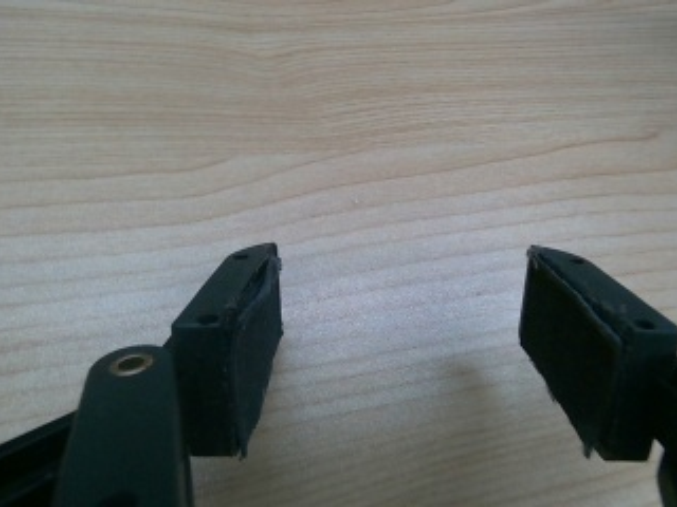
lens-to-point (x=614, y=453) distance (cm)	7.0
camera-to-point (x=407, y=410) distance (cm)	10.6
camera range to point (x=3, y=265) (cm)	11.6
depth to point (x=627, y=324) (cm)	6.7
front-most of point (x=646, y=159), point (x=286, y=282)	point (x=286, y=282)
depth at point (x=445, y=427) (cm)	10.5
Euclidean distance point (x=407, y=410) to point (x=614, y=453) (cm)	4.6
